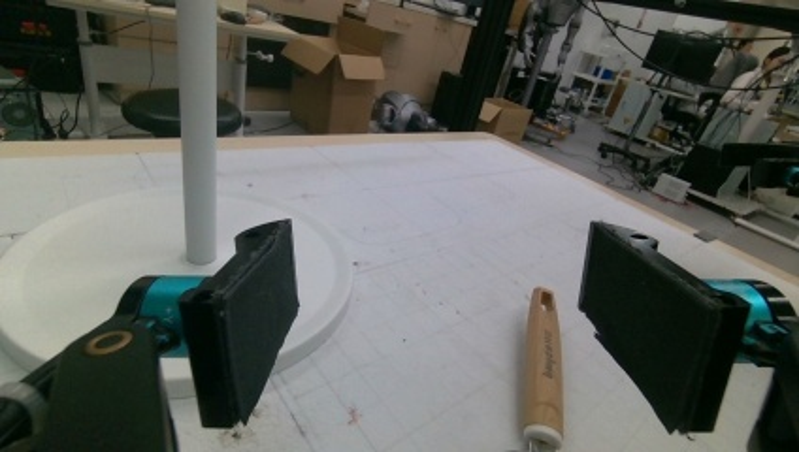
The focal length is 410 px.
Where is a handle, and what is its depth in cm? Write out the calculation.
Location: (545, 364)
Edges: (522, 369), (562, 369)
Size in the image = 562 - 522 = 40 px
Real size ~ 2.3 cm
Distance from the camera = focal length * real size / size in the image = 410 * 2.3 / 40 = 23.6 cm
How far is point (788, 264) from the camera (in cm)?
229.1
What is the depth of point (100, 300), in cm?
22.7
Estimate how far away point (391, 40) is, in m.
2.909
